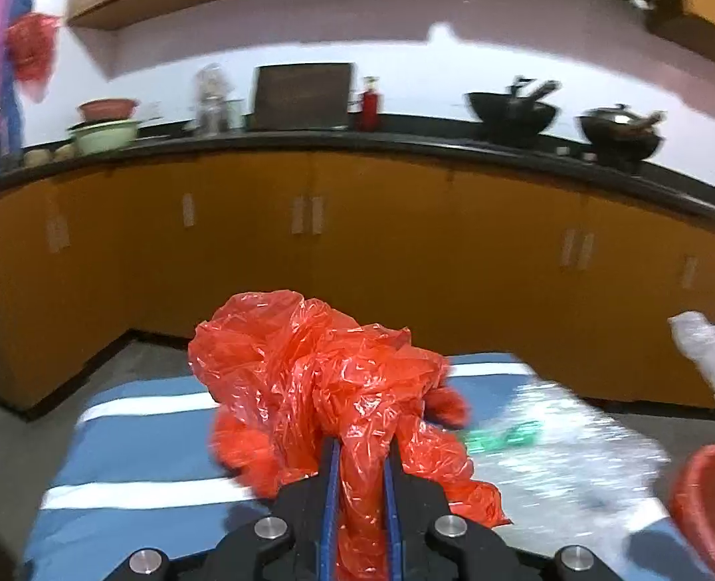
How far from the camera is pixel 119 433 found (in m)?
0.36

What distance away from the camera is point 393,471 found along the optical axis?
0.312ft

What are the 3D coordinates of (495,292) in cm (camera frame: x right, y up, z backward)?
(39.7, 0.2, -114.0)

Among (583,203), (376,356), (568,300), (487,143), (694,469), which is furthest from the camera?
(487,143)

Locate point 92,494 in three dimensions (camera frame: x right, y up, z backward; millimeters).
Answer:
(-238, -172, -274)

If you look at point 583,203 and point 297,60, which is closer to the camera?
point 583,203

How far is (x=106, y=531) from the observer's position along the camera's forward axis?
243 millimetres

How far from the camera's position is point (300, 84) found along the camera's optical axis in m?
1.53

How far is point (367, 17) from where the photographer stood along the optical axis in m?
1.43

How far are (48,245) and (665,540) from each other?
1.52 meters

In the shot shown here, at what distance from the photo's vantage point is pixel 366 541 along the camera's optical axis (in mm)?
100

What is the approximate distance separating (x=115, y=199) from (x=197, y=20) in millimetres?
998

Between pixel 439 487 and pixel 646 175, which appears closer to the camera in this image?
pixel 439 487

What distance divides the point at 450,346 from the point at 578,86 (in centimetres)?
119.2

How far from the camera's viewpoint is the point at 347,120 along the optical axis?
153.8 cm

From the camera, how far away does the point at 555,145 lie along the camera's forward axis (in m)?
1.21

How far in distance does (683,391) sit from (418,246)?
1.10 m

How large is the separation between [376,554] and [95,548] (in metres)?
0.28

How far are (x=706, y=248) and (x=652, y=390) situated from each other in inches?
20.89

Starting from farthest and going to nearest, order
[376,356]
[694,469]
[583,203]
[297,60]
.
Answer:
1. [297,60]
2. [583,203]
3. [694,469]
4. [376,356]

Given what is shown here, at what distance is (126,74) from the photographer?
1.68m

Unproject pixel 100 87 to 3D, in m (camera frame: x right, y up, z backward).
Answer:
(-1.329, 1.115, -1.647)

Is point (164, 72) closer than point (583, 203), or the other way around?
point (583, 203)
